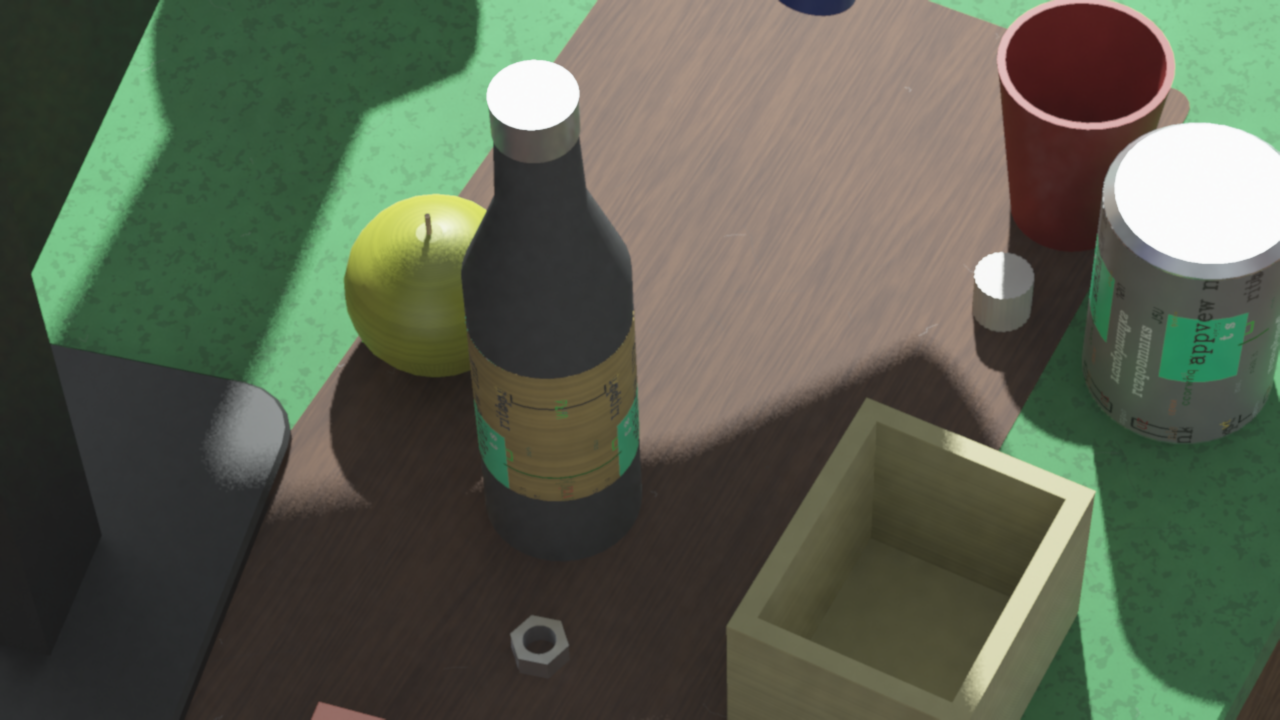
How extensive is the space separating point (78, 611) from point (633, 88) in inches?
13.12

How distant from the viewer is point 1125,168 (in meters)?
1.259

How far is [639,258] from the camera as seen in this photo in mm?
1379

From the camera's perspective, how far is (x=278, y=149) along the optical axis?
1.420 m

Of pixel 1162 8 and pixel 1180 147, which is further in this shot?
pixel 1162 8

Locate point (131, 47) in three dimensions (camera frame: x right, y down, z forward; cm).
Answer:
(-19.3, -11.8, 130.0)

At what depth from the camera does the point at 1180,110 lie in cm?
141.9

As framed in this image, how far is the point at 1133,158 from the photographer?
1.261 m

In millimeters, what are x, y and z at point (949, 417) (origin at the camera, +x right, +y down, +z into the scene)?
(120, 22, 1328)

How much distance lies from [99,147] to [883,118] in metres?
0.325

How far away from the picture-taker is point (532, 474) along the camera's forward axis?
1.249 m

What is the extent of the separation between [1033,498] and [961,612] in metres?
0.071

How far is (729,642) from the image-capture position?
1188mm

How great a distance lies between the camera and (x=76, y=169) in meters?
1.267

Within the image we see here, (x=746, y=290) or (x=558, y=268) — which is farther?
(x=746, y=290)

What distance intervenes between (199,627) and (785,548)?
226mm

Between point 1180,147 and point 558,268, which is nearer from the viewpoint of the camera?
point 558,268
